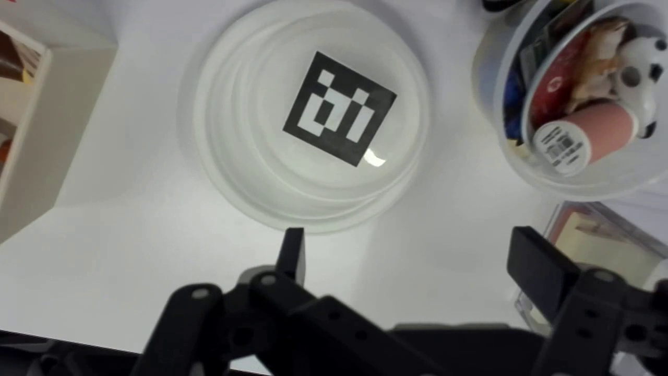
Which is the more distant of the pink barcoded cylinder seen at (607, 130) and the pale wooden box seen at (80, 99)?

It's the pale wooden box.

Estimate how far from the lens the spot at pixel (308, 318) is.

Approximately 9.0 cm.

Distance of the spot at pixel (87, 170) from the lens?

Its depth is about 26.4 cm.

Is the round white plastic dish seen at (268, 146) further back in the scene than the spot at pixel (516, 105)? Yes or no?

Yes.

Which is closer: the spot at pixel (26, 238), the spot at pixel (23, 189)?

That's the spot at pixel (23, 189).

